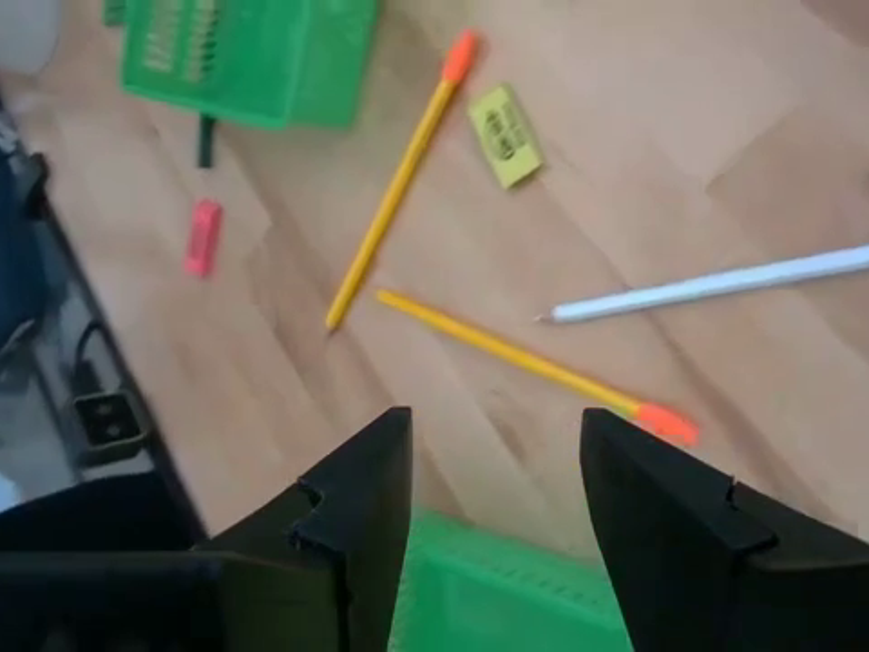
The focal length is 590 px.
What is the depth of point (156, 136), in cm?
42.5
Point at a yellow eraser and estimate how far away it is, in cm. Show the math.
Position in the image: (495, 111)
Opposite edges: (482, 147), (527, 125)
Span in the image = sqrt((527 - 482)**2 + (147 - 125)**2) = 50 px
Physical span ~ 2.3 cm
Depth = focal length * physical span / span in the image = 590 * 2.3 / 50 = 27.1 cm
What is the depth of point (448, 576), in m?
0.31
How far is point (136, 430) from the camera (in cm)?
42.8
